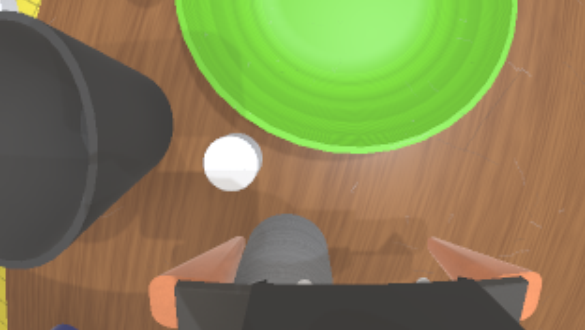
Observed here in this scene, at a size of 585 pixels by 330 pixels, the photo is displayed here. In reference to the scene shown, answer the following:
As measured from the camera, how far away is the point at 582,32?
19.3cm

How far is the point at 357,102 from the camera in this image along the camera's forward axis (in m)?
0.192

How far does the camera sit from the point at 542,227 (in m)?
0.212

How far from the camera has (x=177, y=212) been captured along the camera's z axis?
216 mm

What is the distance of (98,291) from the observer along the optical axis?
0.740 feet

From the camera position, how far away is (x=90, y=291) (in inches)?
8.89

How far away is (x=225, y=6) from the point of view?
0.604 ft
